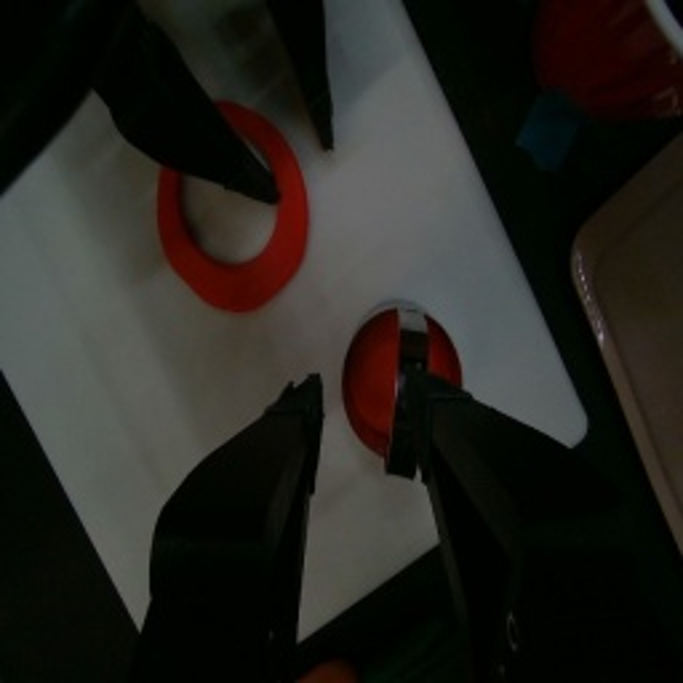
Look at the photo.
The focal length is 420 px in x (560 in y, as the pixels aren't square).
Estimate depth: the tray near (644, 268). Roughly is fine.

0.22 m.

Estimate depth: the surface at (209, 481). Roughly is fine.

0.08 m.

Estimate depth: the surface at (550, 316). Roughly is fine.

0.22 m.

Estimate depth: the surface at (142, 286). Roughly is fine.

0.23 m.

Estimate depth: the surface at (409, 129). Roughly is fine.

0.22 m.

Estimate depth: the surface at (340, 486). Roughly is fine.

0.24 m.

